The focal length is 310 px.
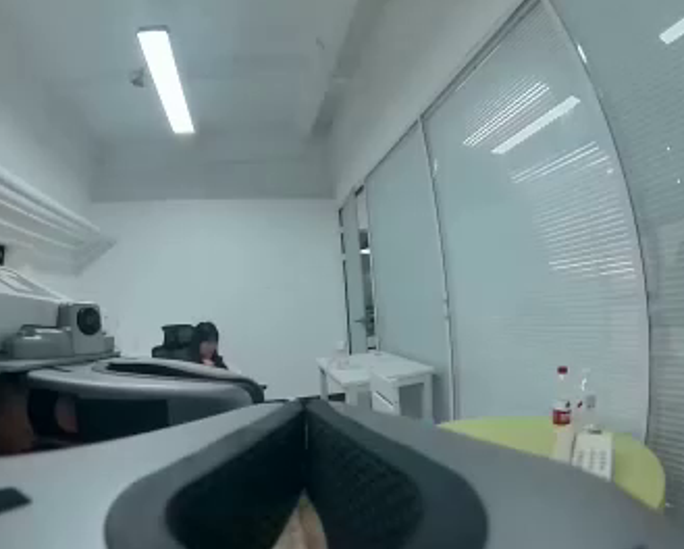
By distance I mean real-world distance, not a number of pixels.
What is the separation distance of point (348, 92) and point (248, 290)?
2.50m

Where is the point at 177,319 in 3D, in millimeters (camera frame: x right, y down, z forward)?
(-1812, 526, 3194)

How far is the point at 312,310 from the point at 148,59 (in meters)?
2.93

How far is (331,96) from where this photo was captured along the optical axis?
3230 millimetres

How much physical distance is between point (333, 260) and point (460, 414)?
2379 mm

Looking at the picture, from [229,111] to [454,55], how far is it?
2.53 metres

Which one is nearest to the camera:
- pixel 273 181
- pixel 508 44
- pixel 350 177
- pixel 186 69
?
pixel 508 44

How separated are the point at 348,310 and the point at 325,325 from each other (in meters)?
0.32

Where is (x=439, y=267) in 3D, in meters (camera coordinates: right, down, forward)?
(0.601, -0.040, 1.907)

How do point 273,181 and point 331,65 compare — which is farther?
point 273,181

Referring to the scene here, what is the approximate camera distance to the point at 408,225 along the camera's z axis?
2.26 meters

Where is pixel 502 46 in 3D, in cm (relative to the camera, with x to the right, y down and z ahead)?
(78.7, -104.7, 119.8)

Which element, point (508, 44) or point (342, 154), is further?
point (342, 154)

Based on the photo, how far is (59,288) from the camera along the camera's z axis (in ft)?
8.62

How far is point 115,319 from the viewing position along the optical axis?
2989mm

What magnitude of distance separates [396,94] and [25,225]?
10.856 ft

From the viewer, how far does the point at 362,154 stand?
114.28 inches

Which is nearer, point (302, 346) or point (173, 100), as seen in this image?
point (173, 100)

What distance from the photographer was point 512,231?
4.441 ft

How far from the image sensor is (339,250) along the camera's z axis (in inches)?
149.93

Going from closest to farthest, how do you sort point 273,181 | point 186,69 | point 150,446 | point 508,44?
point 150,446 → point 508,44 → point 186,69 → point 273,181

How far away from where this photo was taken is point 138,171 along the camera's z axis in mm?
3196

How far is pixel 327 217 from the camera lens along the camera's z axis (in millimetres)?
3808
